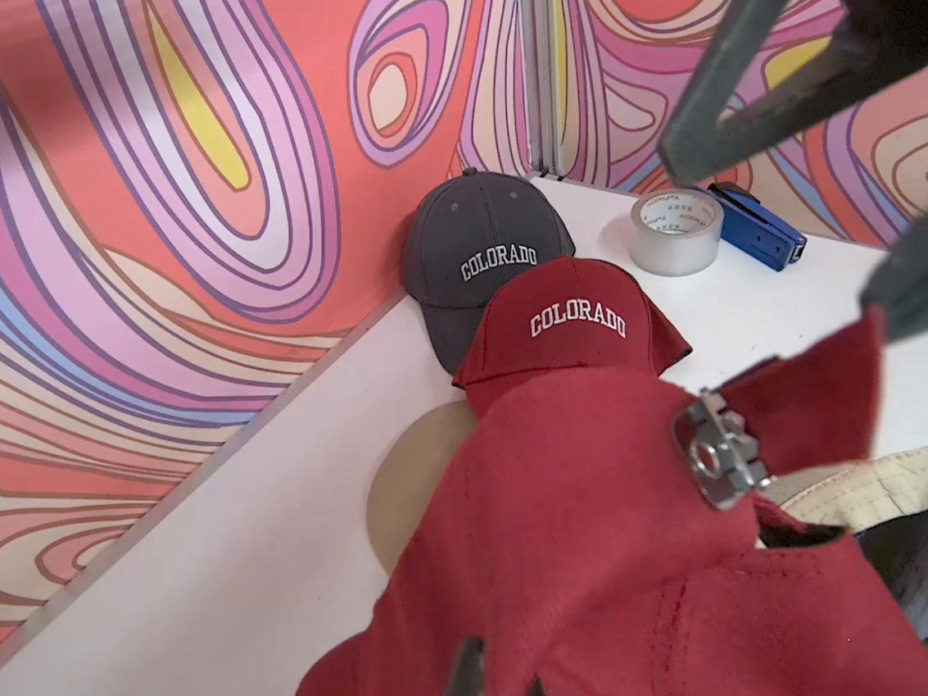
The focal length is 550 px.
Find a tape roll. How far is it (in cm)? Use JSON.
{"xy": [678, 218], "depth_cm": 62.3}
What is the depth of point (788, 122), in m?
0.141
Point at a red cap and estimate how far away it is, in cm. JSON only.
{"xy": [575, 314], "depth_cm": 44.1}
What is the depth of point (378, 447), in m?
0.495
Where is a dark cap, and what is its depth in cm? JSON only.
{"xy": [487, 229], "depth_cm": 55.2}
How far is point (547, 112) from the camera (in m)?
0.821
